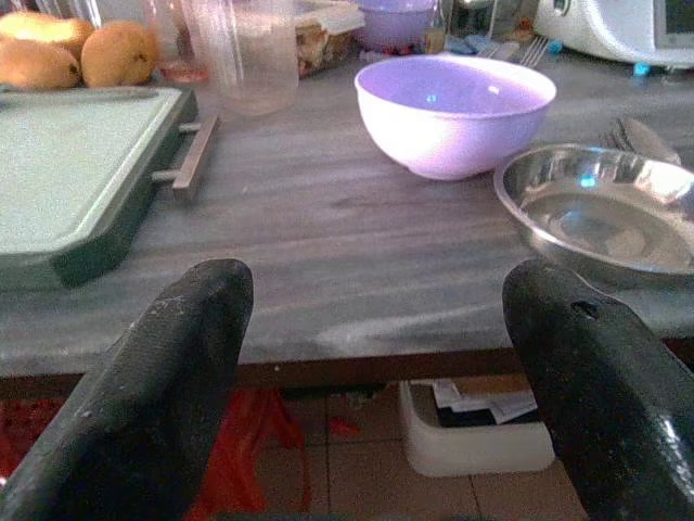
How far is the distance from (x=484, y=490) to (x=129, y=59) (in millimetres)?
887

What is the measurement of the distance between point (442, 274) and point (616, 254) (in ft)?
0.339

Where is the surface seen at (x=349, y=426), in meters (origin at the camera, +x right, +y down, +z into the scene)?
(0.003, 0.347, 0.889)

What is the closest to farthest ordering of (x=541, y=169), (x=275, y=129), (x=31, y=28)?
1. (x=541, y=169)
2. (x=275, y=129)
3. (x=31, y=28)

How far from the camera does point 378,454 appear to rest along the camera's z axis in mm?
851

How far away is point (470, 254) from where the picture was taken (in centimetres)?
24.5

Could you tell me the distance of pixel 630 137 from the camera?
0.363m

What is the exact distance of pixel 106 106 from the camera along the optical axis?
1.269ft

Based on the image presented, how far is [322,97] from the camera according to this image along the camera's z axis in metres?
0.457

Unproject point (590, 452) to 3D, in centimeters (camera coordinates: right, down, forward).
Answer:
(3.8, 3.1, 6.8)

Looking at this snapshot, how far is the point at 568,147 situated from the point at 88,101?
41.3cm

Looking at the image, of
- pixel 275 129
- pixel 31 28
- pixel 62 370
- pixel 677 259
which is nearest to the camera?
pixel 62 370

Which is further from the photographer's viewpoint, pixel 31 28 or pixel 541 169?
pixel 31 28

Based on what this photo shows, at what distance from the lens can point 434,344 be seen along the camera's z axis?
0.206m

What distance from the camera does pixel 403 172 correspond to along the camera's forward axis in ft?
1.056

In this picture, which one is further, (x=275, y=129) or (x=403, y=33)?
(x=403, y=33)

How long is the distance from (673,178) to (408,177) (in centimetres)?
17.0

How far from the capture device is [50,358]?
194mm

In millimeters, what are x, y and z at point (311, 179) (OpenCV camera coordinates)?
(-27, -57, 314)

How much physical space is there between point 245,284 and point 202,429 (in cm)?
3.4

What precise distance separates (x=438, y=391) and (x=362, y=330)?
0.552m

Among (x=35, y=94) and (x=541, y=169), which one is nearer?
(x=541, y=169)

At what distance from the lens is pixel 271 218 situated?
0.274 meters
